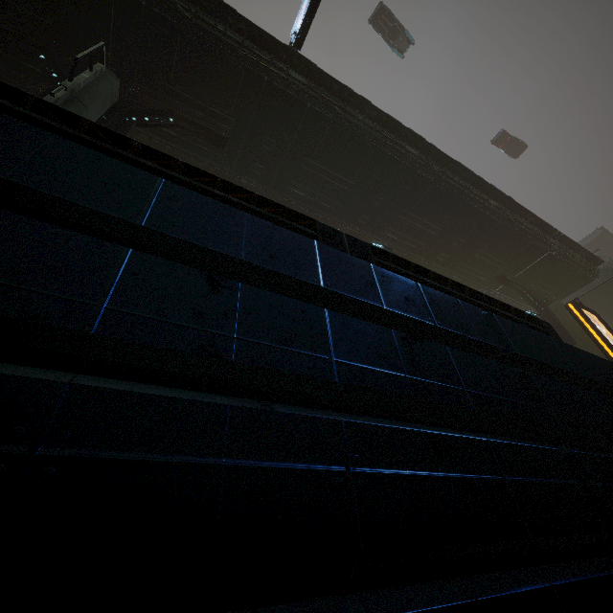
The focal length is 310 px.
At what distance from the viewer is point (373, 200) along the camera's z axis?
51.1 feet

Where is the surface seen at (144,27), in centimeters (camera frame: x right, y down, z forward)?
(-536, -922, 1012)

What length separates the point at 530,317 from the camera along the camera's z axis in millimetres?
7090

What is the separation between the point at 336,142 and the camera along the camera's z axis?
13.3 meters

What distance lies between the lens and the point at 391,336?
285cm

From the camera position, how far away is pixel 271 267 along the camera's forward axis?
8.54ft

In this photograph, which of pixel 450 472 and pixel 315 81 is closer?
pixel 450 472

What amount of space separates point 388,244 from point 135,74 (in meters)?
13.7

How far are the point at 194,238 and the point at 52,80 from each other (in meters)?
11.4

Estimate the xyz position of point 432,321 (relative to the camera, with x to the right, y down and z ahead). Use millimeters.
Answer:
(1403, 165, 3414)

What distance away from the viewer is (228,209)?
9.23 ft

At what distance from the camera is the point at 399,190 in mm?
15250

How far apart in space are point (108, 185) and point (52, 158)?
37 cm

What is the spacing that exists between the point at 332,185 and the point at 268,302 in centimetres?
1383

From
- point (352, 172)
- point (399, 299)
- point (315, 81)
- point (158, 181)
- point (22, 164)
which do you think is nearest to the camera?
point (22, 164)

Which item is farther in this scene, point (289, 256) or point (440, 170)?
point (440, 170)

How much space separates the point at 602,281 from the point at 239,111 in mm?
25674

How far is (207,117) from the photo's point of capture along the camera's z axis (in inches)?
481

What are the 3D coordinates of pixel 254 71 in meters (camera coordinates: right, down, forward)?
(-1.91, -8.61, 11.22)

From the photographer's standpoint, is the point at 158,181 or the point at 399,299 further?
the point at 399,299

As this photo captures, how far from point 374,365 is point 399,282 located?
1466mm

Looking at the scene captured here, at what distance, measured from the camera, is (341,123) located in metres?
12.8

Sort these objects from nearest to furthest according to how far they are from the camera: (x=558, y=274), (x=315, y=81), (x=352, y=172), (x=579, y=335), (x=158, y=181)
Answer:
(x=158, y=181) → (x=315, y=81) → (x=352, y=172) → (x=579, y=335) → (x=558, y=274)
